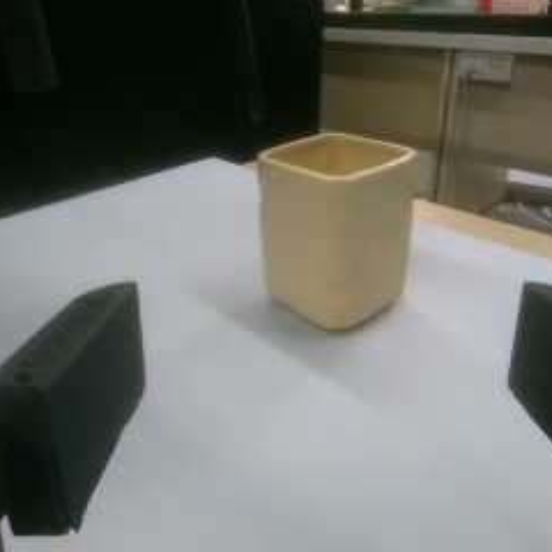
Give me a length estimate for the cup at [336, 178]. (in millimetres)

140mm.

